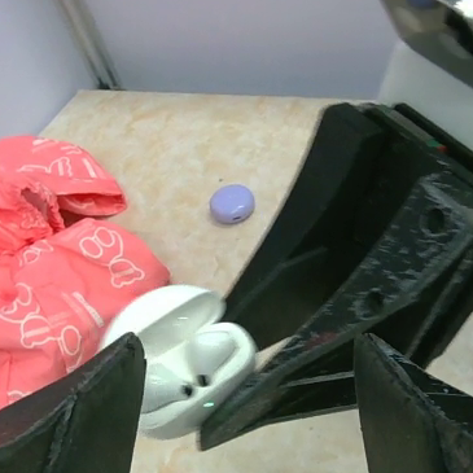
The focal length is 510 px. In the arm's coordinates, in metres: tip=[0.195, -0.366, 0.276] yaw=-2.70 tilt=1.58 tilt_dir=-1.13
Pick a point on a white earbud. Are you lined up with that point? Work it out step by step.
White earbud: at (209, 349)
Where the gripper would land, going straight down: (269, 390)
Error right in the picture ~ -0.017 m
Error up in the picture ~ 0.009 m
Picture right, in the arm's axes = (cos(yaw), sin(yaw)) = (cos(-2.70), sin(-2.70)) = (-0.904, -0.427)
Picture up, in the arm's axes = (-sin(yaw), cos(yaw)) = (0.427, -0.904)
Move = error right * picture right + error up * picture up = -0.017 * (-0.904, -0.427) + 0.009 * (0.427, -0.904) = (0.019, -0.001) m
New position = tip + move = (0.195, -0.366) + (0.019, -0.001) = (0.214, -0.367) m
Distance to move = sqrt(0.019**2 + (-0.001)**2) = 0.019 m
Lined up (within 0.02 m)? 0.019 < 0.02, so yes
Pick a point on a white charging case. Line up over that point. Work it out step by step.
White charging case: at (166, 316)
Where the gripper would land, going straight down: (269, 390)
Error right in the picture ~ -0.028 m
Error up in the picture ~ 0.015 m
Picture right, in the arm's axes = (cos(yaw), sin(yaw)) = (cos(-2.70), sin(-2.70)) = (-0.904, -0.427)
Picture up, in the arm's axes = (-sin(yaw), cos(yaw)) = (0.427, -0.904)
Move = error right * picture right + error up * picture up = -0.028 * (-0.904, -0.427) + 0.015 * (0.427, -0.904) = (0.032, -0.002) m
New position = tip + move = (0.195, -0.366) + (0.032, -0.002) = (0.227, -0.368) m
Distance to move = sqrt(0.032**2 + (-0.002)**2) = 0.032 m
Lined up to begin with (within 0.02 m)? 0.032 >= 0.02, so no
